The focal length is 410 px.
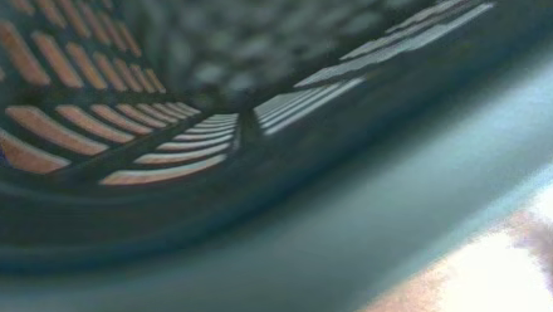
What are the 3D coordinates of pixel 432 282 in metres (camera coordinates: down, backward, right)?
(0.105, -0.334, 0.130)

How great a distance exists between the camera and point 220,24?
289 millimetres

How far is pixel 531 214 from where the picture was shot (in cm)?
33.5

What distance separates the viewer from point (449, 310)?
0.335 meters

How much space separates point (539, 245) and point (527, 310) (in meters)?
0.056

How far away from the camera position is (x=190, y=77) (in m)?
0.290

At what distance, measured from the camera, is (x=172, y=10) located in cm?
28.6

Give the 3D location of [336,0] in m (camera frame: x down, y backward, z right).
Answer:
(-0.112, -0.293, 0.043)

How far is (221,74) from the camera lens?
0.955ft

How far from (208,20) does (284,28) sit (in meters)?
0.054

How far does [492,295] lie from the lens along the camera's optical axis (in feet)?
1.104

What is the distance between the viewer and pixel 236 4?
0.946 feet

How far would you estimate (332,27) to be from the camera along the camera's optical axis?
0.963ft

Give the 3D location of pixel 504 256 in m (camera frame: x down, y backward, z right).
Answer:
(0.084, -0.335, 0.192)
